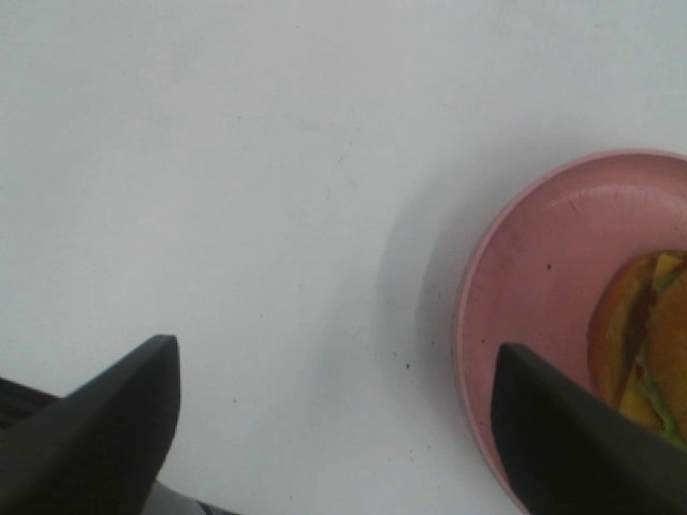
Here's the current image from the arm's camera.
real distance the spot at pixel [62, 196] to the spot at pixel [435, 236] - 19.3 cm.
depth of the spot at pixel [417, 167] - 29.4 cm.
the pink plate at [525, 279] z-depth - 28.1 cm.
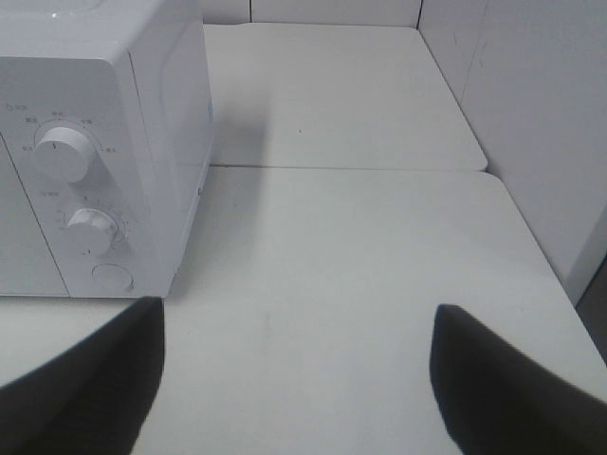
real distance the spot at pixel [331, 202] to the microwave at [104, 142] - 30.9 cm.
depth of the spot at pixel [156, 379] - 11.3 cm.
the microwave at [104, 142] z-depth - 34.6 cm.
